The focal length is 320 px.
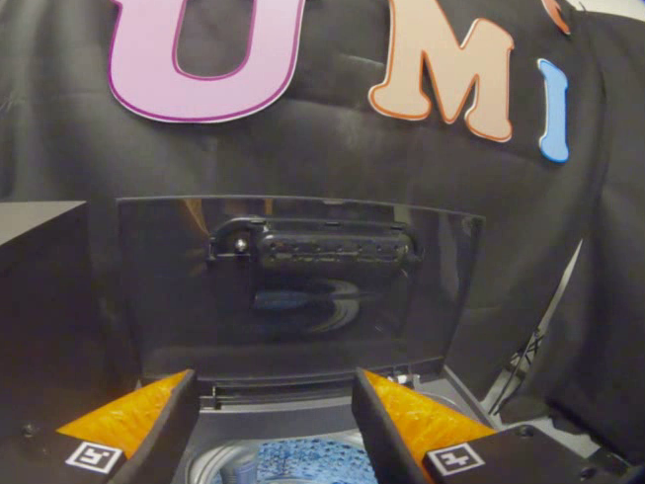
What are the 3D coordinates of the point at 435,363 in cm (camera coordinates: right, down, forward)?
(14.8, 17.6, 36.9)

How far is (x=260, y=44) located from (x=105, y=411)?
0.484 meters

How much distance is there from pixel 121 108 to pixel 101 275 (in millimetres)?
315

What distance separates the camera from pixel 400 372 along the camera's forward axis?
0.361m

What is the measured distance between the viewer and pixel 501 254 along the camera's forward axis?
0.625 meters

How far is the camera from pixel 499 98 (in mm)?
481

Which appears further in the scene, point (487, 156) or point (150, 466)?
point (487, 156)

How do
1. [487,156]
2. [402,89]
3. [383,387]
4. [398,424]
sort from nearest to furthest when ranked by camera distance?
[398,424] < [383,387] < [402,89] < [487,156]

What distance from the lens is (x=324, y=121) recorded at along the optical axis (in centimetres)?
43.8

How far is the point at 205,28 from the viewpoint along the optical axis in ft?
1.119

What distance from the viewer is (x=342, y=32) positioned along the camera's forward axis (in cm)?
38.3

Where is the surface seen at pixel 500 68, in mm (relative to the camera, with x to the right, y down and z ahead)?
(348, -374, 456)

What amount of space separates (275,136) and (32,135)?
0.398m

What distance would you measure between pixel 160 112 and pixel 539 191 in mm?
741

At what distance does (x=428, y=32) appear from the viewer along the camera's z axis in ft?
1.321

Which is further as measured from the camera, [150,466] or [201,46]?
[201,46]

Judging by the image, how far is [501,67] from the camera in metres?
0.455
